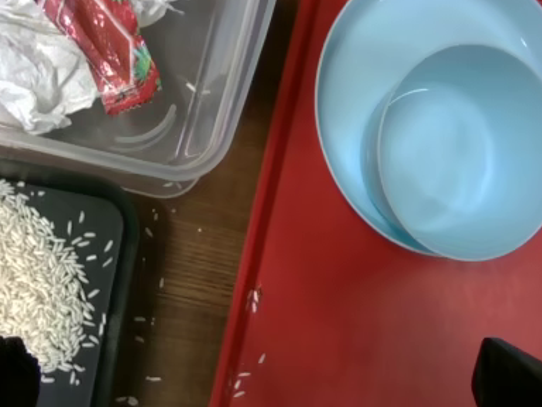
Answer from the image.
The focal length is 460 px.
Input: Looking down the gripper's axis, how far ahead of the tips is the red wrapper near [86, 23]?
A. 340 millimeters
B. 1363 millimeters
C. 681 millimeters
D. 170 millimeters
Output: D.
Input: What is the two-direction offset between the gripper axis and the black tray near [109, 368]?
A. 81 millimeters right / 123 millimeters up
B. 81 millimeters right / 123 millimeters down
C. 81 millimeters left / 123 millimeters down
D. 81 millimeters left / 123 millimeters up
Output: C.
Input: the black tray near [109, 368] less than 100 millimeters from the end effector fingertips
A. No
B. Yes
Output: A.
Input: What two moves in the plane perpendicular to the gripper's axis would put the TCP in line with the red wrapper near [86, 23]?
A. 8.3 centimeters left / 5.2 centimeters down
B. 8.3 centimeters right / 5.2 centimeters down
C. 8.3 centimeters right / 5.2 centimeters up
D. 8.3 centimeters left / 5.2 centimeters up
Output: D.
